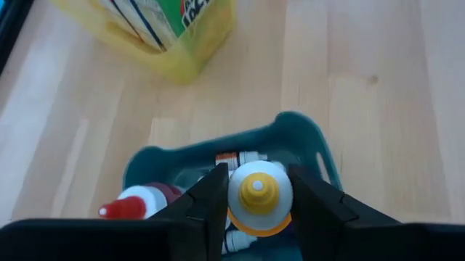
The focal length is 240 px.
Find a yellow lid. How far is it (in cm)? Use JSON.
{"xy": [259, 189], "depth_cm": 8.6}
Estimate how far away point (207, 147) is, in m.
0.208
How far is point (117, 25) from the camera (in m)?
0.274
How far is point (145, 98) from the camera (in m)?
0.274
